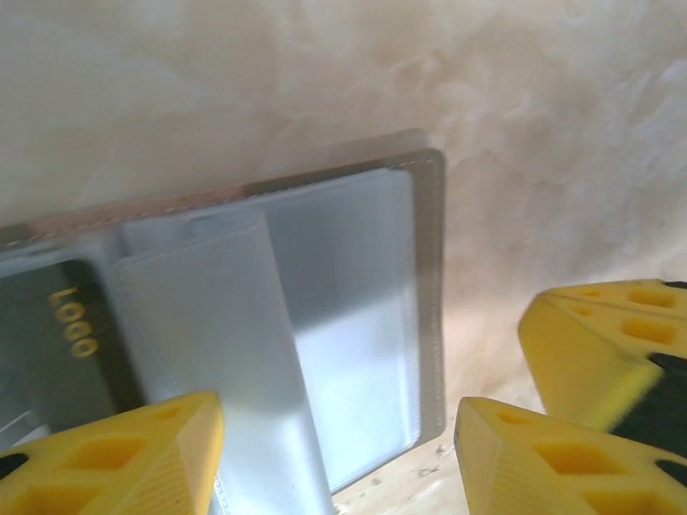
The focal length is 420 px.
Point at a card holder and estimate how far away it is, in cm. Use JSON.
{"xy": [204, 299], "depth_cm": 9.8}
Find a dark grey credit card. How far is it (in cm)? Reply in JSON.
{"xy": [62, 349], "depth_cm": 8.9}
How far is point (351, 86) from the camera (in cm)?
10.8
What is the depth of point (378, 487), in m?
0.155
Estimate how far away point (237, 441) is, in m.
0.109
